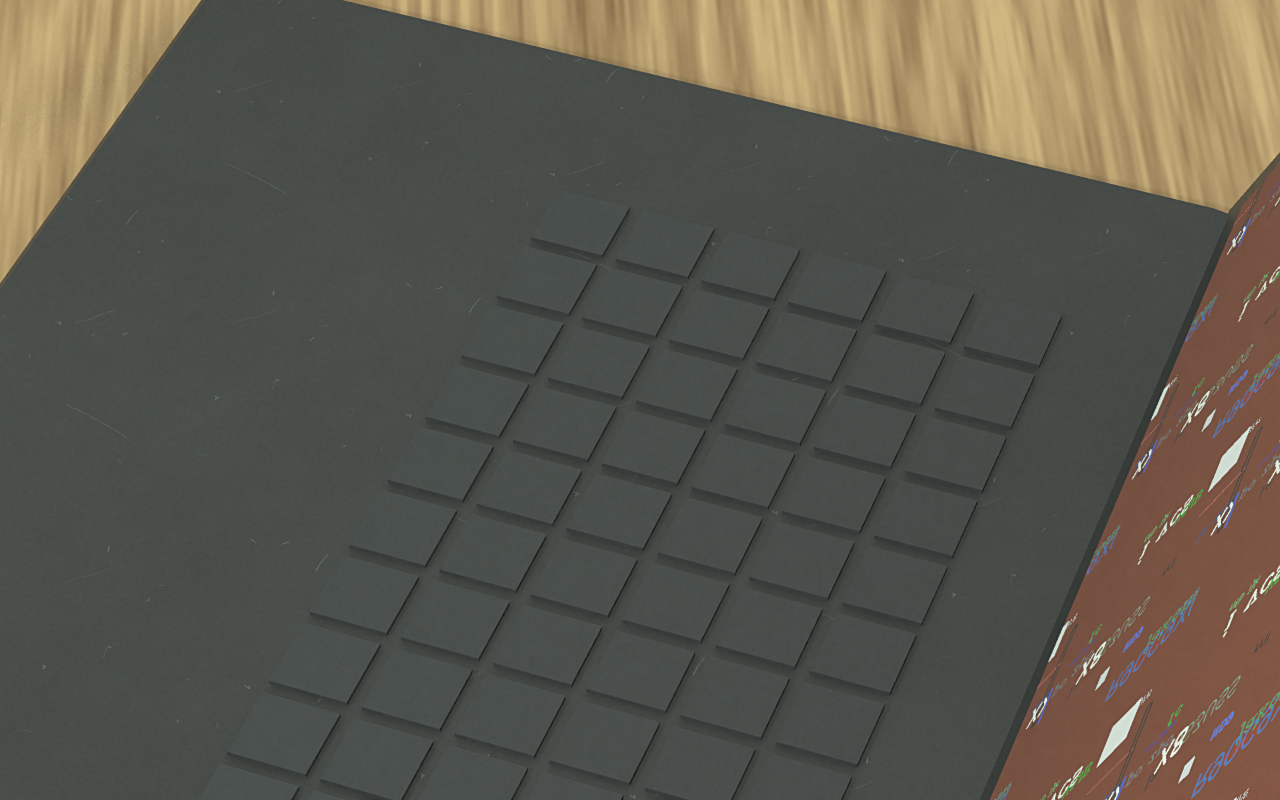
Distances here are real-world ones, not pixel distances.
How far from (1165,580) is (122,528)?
0.706 feet

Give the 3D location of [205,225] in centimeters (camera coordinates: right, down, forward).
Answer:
(-9.1, -3.7, 93.2)

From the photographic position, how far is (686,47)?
991 mm

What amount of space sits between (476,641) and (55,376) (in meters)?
0.115

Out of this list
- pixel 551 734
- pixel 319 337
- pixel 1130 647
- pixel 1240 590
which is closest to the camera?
pixel 1240 590

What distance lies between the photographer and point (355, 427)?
888 mm

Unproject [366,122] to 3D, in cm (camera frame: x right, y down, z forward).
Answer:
(-5.9, -6.0, 95.5)

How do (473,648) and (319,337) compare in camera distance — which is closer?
(473,648)

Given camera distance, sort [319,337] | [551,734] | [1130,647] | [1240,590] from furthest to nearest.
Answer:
[319,337] > [551,734] > [1130,647] > [1240,590]

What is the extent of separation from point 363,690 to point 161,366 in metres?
0.100

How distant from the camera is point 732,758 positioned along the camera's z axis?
0.823 metres

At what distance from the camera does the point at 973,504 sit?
34.25 inches

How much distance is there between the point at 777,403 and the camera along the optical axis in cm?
89.1

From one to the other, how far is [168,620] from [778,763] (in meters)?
0.122

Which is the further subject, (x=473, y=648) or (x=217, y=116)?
(x=217, y=116)

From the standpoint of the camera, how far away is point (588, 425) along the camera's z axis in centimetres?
88.7

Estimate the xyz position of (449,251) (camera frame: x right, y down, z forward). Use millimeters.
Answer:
(-40, -31, 926)

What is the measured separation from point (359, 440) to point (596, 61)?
12.6 cm

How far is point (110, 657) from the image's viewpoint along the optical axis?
84.4cm

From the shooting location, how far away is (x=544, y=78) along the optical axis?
965 millimetres

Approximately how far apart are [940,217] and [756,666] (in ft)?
0.438

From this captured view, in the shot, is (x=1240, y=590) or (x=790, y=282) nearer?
(x=1240, y=590)

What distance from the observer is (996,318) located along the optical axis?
2.979ft
